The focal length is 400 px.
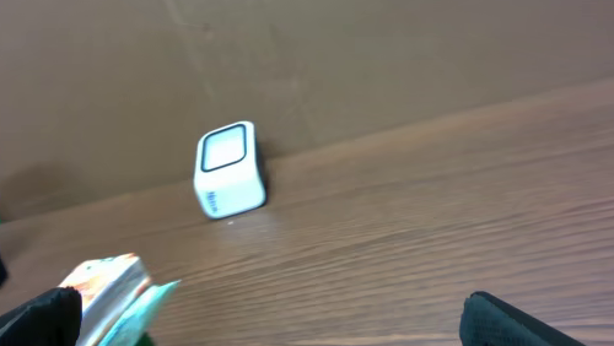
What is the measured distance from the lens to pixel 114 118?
697 millimetres

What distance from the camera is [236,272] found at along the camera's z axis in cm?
43.0

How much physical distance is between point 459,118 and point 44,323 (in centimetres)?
57.7

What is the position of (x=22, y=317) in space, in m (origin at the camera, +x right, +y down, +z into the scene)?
(-0.054, 0.027, 0.071)

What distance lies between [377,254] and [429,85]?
29.7cm

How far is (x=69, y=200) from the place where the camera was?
2.706 feet

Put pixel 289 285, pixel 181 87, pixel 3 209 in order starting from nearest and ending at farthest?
pixel 289 285, pixel 181 87, pixel 3 209

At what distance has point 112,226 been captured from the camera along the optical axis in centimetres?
65.5

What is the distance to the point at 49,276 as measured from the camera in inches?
22.19

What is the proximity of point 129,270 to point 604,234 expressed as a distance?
0.354 metres

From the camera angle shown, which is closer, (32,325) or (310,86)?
(32,325)

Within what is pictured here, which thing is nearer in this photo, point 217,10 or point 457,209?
point 457,209

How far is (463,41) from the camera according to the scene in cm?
54.0

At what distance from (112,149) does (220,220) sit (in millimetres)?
336

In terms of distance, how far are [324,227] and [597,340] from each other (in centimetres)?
25.2

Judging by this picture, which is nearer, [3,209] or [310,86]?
[310,86]

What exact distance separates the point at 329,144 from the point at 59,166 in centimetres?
55.6

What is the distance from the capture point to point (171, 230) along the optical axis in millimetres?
567

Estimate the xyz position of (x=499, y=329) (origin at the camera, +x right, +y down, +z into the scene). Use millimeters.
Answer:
(38, 31, 83)

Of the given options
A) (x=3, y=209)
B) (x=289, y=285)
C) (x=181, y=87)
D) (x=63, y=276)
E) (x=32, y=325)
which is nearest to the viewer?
(x=32, y=325)

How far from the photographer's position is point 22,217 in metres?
0.875

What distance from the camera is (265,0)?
1.809 ft

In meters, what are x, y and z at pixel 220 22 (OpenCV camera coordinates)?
(-0.129, -0.224, 0.578)
